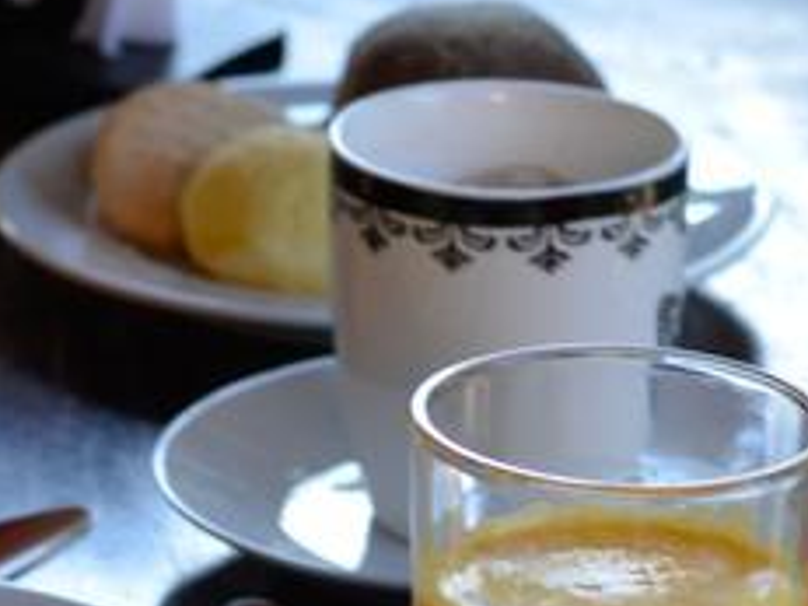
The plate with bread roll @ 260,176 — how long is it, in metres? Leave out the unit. 0.19
